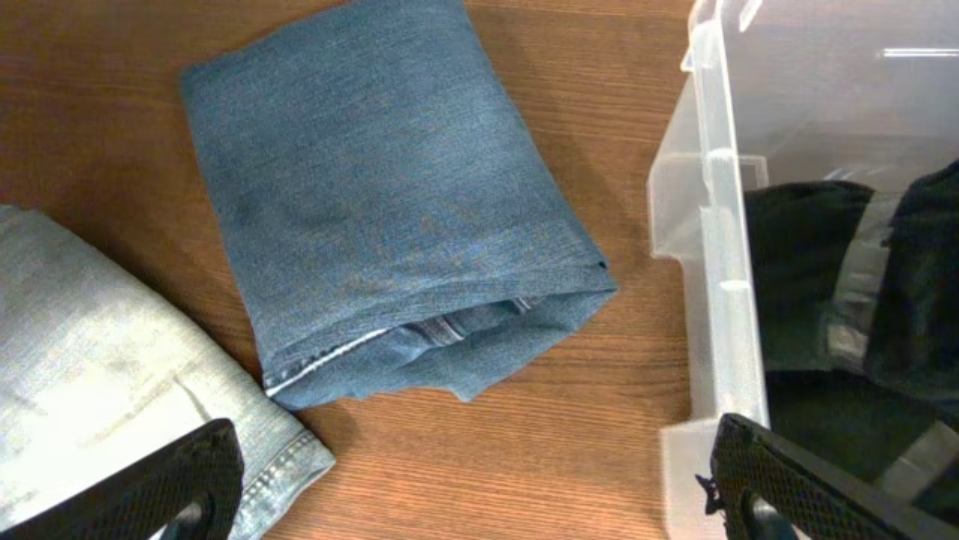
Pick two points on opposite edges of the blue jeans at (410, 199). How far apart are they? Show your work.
Real size ≈ 18.4 cm
Edge pixels: (230, 266), (537, 154)
Size in pixels = √((537 − 230)² + (266 − 154)²) = 327 px
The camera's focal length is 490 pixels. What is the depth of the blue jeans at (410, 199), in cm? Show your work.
Distance from the camera = focal length × real size ÷ size in pixels = 490 × 18.4 ÷ 327 = 27.6 cm
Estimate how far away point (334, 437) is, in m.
0.290
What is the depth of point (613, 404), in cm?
28.7
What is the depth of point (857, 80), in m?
0.238
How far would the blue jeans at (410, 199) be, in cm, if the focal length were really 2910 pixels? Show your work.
Distance from the camera = focal length × real size ÷ size in pixels = 2910 × 18.4 ÷ 327 = 163.7 cm
